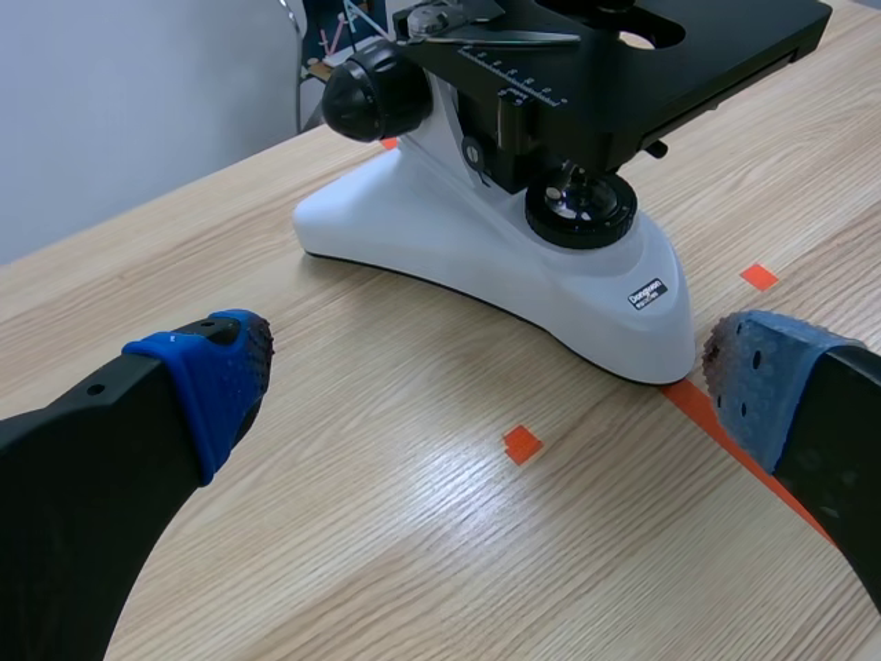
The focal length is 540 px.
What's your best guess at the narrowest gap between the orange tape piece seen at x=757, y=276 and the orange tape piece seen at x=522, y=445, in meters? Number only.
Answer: 0.195
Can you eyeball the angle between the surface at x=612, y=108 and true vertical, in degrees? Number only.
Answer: 88
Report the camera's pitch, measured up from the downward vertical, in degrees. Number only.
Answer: 38
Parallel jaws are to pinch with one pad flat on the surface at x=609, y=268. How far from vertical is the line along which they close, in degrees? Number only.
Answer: 33
